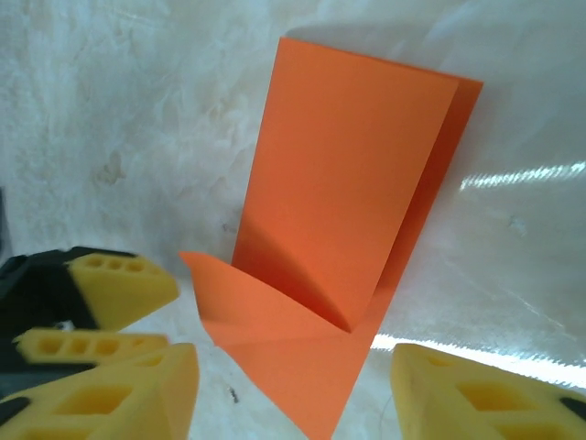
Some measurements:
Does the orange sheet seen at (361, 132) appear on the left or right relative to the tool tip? The orange sheet seen at (361, 132)? right.
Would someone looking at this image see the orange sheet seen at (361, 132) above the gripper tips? Yes.
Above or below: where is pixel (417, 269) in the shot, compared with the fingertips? Pixel (417, 269) appears above the fingertips in the shot.
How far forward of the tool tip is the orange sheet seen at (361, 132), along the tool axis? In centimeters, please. It's 6.9 cm.
